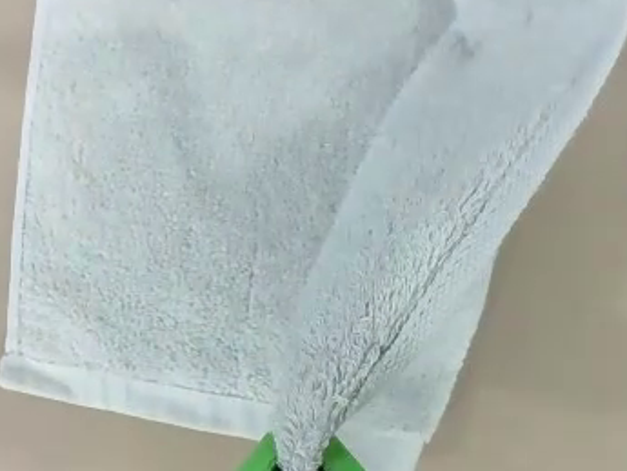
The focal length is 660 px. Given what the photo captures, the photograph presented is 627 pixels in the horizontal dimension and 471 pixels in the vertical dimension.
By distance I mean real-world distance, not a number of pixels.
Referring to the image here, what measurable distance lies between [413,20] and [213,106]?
86 millimetres

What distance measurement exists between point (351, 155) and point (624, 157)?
0.11 meters

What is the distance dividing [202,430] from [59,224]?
4.30 inches

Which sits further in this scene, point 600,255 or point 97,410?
point 97,410

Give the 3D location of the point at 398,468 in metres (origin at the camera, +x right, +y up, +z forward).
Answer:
(0.037, -0.098, 0.266)

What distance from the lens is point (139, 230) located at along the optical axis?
269 millimetres

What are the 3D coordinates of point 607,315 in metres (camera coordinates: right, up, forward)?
(0.122, -0.031, 0.252)

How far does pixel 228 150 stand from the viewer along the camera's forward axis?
261mm

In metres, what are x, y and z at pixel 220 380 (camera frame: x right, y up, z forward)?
(-0.039, -0.061, 0.272)

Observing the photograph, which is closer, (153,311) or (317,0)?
(317,0)

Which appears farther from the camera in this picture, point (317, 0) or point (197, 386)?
point (197, 386)

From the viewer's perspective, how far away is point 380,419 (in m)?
0.26

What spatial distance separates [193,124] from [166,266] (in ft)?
0.20

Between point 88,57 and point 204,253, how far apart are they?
9.8 cm

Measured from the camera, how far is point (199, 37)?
0.26m

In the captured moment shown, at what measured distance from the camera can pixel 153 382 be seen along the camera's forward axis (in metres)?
0.28

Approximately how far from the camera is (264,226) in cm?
26.3

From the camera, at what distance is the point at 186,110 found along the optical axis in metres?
0.26

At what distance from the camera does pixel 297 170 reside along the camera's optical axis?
0.26 metres

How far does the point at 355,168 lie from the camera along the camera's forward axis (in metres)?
0.26

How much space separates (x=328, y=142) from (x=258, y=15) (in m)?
0.06
